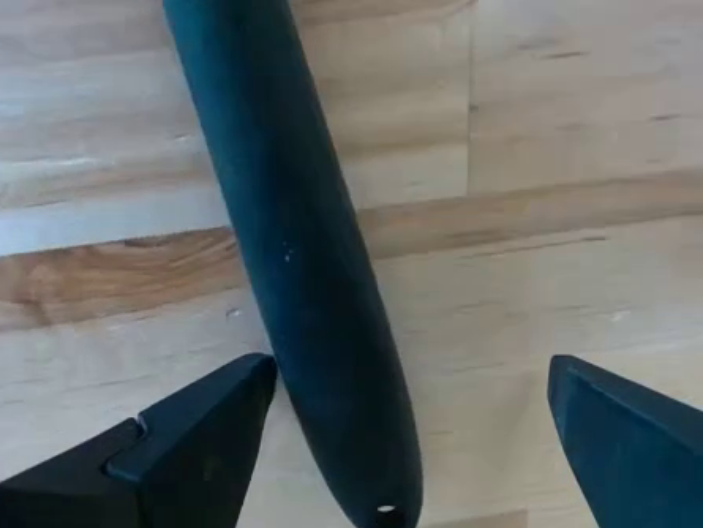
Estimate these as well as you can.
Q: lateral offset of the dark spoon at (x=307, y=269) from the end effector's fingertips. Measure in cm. 1.9 centimeters left
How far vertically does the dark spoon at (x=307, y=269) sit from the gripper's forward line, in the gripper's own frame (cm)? 2.8 centimeters up
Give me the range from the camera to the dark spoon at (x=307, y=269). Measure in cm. Approximately 9.1 centimeters
